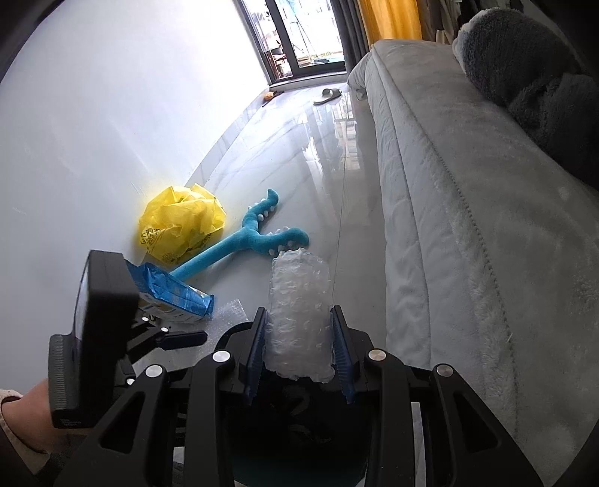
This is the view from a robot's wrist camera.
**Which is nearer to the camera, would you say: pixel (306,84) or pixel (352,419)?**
pixel (352,419)

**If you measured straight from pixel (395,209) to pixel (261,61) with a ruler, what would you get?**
2096 mm

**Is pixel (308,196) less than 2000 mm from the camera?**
yes

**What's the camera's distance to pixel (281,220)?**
766 mm

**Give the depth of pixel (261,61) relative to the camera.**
1493 mm

